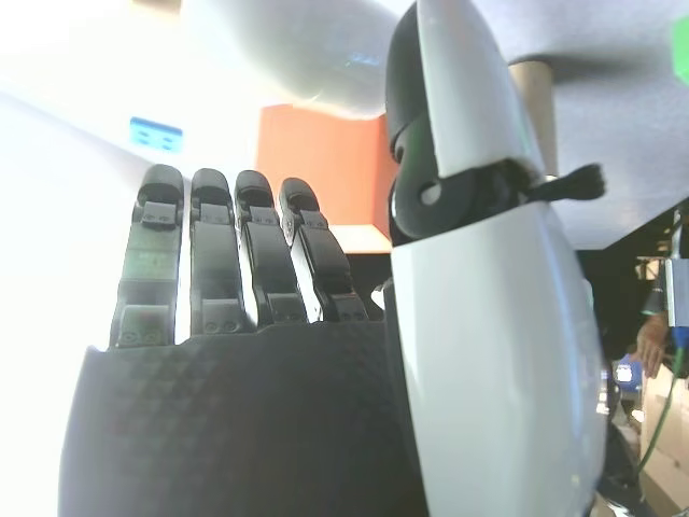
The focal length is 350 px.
Weighing the spot at <348, 208> against the spot at <575, 162> for camera distance, the nearer is the spot at <348, 208>.
In the real scene, the spot at <382, 139> and the spot at <348, 208> are separated by 55 millimetres, point to point.
Looking through the camera, the spot at <334, 197> is about 246 millimetres away.
The camera's distance to the spot at <342, 125> comes out to 247 millimetres.
Seen from the camera, the spot at <382, 139> lies at a depth of 243 millimetres.
The spot at <341, 123> has a depth from the camera of 247 millimetres.
